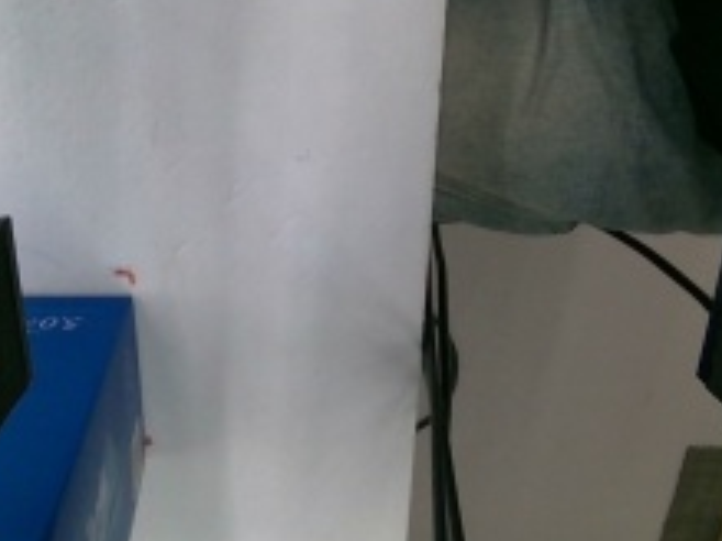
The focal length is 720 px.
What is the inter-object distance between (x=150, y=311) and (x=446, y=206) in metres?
0.181

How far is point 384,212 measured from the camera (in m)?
0.344

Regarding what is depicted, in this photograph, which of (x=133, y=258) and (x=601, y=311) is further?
(x=601, y=311)

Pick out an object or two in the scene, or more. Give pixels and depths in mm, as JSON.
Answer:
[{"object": "blue box", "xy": [80, 460], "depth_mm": 236}]

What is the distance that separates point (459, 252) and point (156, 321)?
0.737m

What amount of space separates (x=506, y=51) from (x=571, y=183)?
0.085 meters

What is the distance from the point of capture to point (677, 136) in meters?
0.402

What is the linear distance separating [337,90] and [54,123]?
0.417 ft

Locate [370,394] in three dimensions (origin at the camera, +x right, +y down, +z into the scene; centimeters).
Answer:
(0.4, 6.5, 38.4)

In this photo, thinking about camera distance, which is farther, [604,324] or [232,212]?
[604,324]

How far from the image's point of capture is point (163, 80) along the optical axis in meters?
0.304

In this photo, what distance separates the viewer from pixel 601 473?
125.6cm

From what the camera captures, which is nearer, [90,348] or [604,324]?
[90,348]

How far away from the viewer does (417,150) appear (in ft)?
1.095

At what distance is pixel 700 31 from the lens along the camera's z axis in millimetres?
367

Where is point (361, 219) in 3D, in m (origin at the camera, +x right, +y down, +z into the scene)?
(-0.001, -0.025, 0.343)

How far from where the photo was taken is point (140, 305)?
1.129 feet

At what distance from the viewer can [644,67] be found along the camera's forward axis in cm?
39.3
